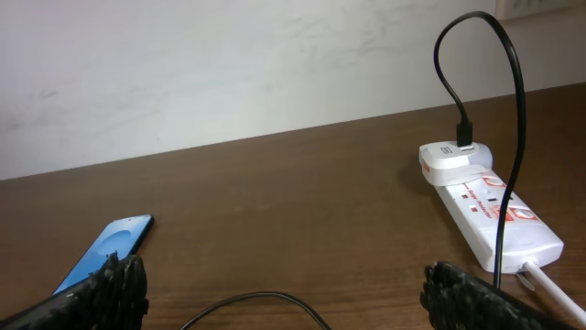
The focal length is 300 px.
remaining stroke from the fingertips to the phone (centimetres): 25.4
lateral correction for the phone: left
